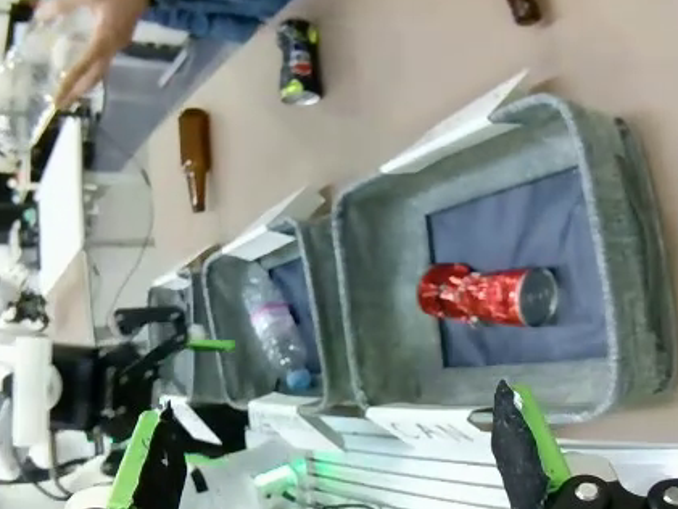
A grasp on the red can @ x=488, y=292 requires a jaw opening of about 1.7 inches.
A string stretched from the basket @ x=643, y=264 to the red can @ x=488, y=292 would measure 5.8 inches.
